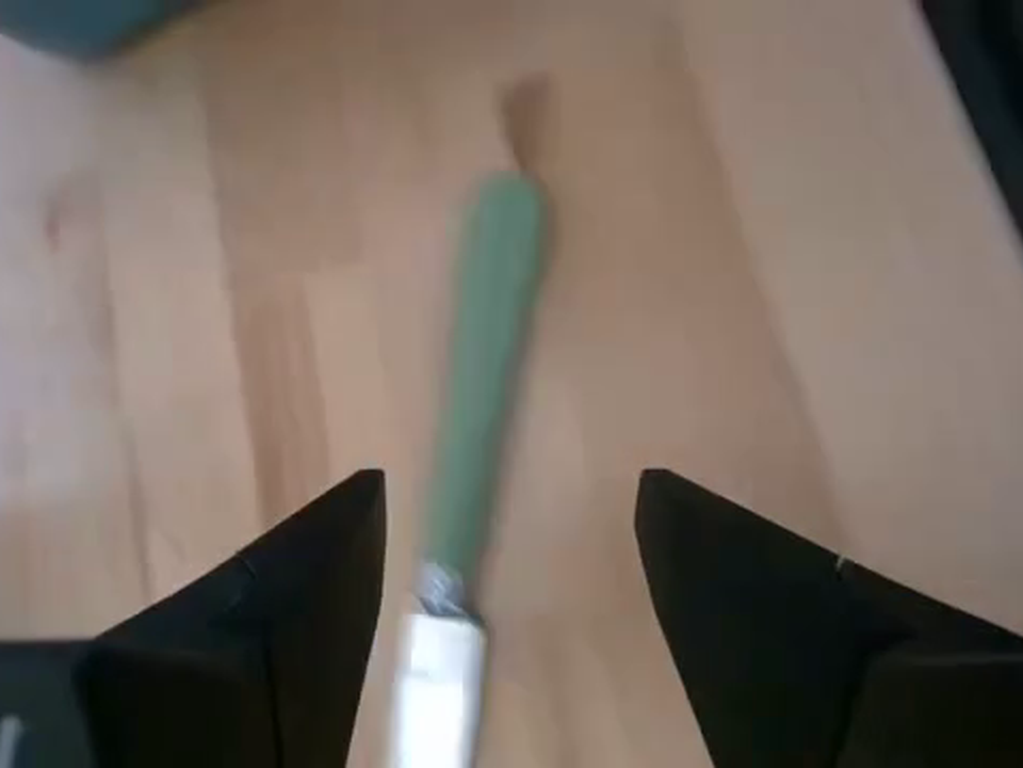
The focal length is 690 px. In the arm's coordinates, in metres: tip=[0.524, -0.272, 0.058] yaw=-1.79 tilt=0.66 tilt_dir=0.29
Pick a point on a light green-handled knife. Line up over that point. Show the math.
Light green-handled knife: at (437, 700)
Spot straight below the gripper: (578, 522)
Error right in the picture ≈ -0.036 m
Error up in the picture ≈ -0.042 m
Picture right, in the arm's axes = (cos(yaw), sin(yaw)) = (cos(-1.79), sin(-1.79)) = (-0.217, -0.976)
Picture up, in the arm's axes = (-sin(yaw), cos(yaw)) = (0.976, -0.217)
Move = error right × picture right + error up × picture up = -0.036 × (-0.217, -0.976) + (-0.042) × (0.976, -0.217) = (-0.033, 0.044) m
New position = tip + move = (0.524, -0.272) + (-0.033, 0.044) = (0.491, -0.228) m
Length of the move = √((-0.033)² + 0.044²) = 0.055 m
Lined up already (within 0.02 m)? 0.055 ≥ 0.02, so no
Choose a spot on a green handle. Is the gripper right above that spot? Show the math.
Green handle: at (504, 235)
Spot straight below the gripper: (578, 522)
Error right in the picture ≈ -0.015 m
Error up in the picture ≈ 0.070 m
Picture right, in the arm's axes = (cos(yaw), sin(yaw)) = (cos(-1.79), sin(-1.79)) = (-0.217, -0.976)
Picture up, in the arm's axes = (-sin(yaw), cos(yaw)) = (0.976, -0.217)
Move = error right × picture right + error up × picture up = -0.015 × (-0.217, -0.976) + 0.070 × (0.976, -0.217) = (0.072, -0.001) m
New position = tip + move = (0.524, -0.272) + (0.072, -0.001) = (0.596, -0.273) m
Length of the move = √(0.072² + (-0.001)²) = 0.072 m
Lined up (within 0.02 m)? 0.072 ≥ 0.02, so no
